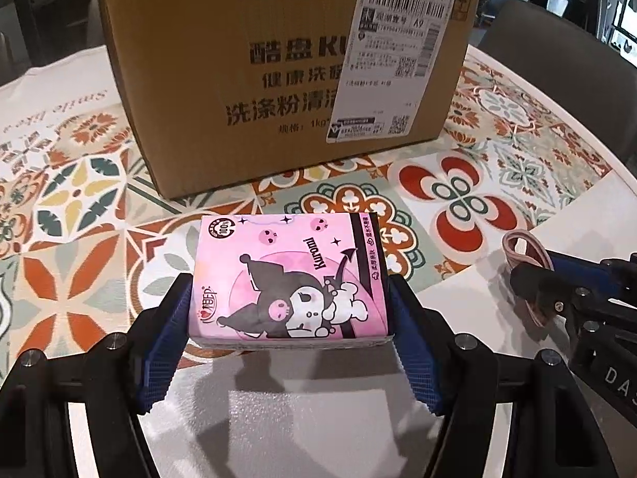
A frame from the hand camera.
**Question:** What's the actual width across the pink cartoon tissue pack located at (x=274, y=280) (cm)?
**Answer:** 6.8cm

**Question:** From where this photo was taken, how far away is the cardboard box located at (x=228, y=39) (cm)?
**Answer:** 14.0cm

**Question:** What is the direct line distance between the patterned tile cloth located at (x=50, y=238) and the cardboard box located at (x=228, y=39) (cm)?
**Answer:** 18.2cm

